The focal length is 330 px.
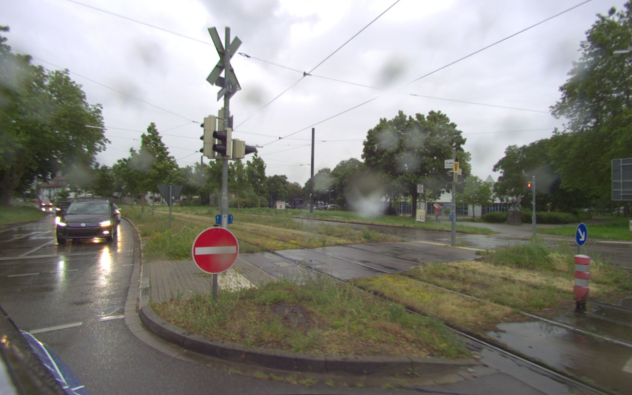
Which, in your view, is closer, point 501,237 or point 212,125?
point 212,125

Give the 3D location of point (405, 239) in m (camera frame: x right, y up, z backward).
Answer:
(4.07, -1.78, -14.14)

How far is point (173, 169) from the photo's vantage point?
2282cm

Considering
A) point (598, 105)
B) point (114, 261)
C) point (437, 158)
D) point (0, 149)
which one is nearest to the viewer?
point (114, 261)

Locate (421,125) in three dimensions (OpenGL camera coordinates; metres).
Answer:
(12.04, 7.49, -35.86)

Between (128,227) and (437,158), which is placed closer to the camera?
(128,227)

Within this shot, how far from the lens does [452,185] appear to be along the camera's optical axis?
3561 cm

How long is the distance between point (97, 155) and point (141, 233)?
1360 inches

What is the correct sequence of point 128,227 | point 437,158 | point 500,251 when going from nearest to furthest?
1. point 500,251
2. point 128,227
3. point 437,158

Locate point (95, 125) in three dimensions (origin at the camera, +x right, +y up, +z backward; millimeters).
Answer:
(-24415, 7833, -37237)

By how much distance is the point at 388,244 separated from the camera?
44.3ft

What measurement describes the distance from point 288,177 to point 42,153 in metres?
46.8

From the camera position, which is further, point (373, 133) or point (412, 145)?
point (373, 133)

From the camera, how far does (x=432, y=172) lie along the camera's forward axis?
137 ft

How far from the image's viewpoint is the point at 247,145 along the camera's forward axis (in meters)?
7.10

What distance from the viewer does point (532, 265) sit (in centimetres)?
856

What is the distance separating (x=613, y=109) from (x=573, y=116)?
3794 millimetres

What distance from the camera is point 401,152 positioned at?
3597 cm

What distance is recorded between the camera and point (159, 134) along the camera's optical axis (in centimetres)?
2318

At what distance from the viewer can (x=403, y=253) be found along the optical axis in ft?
34.5

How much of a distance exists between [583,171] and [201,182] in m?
65.3

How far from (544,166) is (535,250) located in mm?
46906

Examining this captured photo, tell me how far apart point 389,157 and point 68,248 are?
30650 mm
